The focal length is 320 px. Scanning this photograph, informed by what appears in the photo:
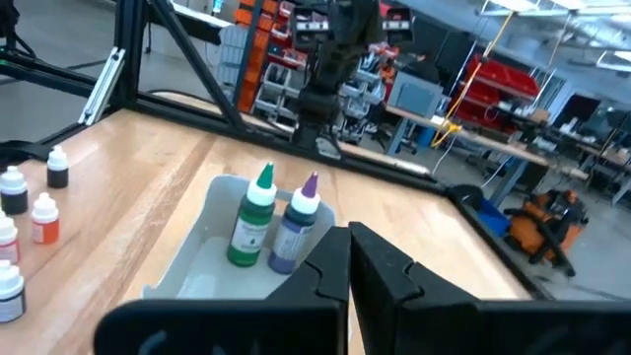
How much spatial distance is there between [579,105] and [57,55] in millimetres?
5749

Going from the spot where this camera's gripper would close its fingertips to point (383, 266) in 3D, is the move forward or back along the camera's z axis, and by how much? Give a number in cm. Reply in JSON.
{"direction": "back", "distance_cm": 3.7}

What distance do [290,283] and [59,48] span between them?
12.804 ft

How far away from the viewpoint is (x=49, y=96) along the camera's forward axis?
229.9cm

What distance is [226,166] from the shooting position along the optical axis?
0.541 metres

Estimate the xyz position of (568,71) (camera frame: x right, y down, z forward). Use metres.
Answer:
(3.632, -1.555, 4.562)

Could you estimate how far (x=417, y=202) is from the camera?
67.4cm

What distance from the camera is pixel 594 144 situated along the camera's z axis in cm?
393.5

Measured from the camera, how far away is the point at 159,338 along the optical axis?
0.036 m

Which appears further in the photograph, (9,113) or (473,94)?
(473,94)

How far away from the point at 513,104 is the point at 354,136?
351.3 centimetres

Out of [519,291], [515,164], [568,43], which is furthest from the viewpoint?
[568,43]

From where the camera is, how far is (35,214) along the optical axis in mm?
280

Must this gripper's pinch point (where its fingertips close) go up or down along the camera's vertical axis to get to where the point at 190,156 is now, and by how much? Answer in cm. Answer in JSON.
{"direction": "up", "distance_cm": 5.7}

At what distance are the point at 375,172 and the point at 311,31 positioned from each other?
1.170 ft

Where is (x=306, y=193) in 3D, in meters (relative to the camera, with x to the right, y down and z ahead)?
(-0.011, 0.015, 0.324)

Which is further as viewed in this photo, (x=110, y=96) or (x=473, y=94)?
(x=473, y=94)

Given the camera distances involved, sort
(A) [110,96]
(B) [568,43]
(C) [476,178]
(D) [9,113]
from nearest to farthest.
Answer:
(A) [110,96], (D) [9,113], (C) [476,178], (B) [568,43]

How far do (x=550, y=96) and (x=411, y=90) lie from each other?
148.77 inches

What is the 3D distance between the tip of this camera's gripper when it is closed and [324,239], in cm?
2.1

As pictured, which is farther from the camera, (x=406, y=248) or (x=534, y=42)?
(x=534, y=42)

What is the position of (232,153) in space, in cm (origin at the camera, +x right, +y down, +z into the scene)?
(-15.7, -4.8, 59.0)

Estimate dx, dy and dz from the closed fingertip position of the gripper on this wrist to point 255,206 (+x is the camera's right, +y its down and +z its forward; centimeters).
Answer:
(-7.0, 0.8, 20.3)

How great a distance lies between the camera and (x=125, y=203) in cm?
37.7

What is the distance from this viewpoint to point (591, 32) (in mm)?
4386

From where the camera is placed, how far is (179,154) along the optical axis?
52.2cm

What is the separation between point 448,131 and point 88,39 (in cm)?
371.6
